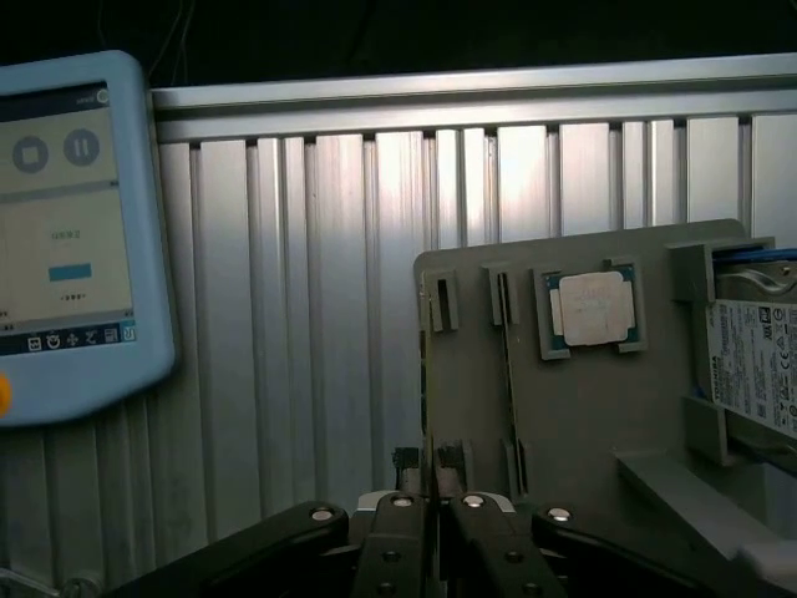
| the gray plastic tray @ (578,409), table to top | 3.0 centimeters. |
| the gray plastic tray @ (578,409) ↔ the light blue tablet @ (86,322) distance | 31.6 centimeters. |
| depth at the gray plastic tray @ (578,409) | 31.0 centimeters. |
